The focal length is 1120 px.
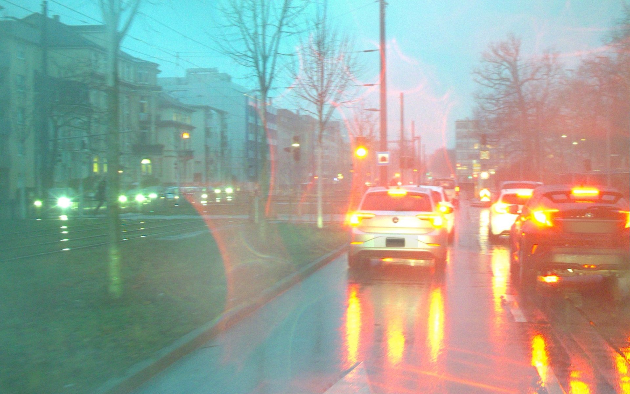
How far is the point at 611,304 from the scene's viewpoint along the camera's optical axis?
15294mm

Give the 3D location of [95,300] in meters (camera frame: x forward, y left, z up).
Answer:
(13.38, 2.59, -1.27)

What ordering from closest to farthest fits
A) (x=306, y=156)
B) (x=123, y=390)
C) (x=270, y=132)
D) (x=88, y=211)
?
(x=123, y=390) < (x=270, y=132) < (x=88, y=211) < (x=306, y=156)

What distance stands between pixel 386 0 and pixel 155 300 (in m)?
37.5

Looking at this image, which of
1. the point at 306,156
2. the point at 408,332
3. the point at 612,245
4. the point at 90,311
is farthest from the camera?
the point at 306,156

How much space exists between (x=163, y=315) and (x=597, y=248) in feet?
21.3

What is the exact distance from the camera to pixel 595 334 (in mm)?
15367

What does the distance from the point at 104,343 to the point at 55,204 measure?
42.9 meters

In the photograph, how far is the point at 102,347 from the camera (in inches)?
376

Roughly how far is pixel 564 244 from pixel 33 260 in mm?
9784

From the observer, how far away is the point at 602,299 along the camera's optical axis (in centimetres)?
1530

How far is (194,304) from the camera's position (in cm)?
1269

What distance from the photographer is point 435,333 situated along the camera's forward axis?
61.6 feet

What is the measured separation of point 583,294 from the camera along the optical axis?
1821 centimetres

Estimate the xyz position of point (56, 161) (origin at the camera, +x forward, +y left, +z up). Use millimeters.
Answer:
(51644, 11792, 1421)

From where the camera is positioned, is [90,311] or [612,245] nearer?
[90,311]

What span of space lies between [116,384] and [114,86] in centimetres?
564

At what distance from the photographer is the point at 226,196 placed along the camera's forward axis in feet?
253

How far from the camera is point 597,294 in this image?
50.4ft

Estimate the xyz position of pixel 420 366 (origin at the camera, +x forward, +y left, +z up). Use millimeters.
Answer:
(18597, -1785, -2855)

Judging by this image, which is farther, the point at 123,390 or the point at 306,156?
the point at 306,156

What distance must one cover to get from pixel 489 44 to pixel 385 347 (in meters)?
52.0

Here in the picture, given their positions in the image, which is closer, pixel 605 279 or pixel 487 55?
pixel 605 279
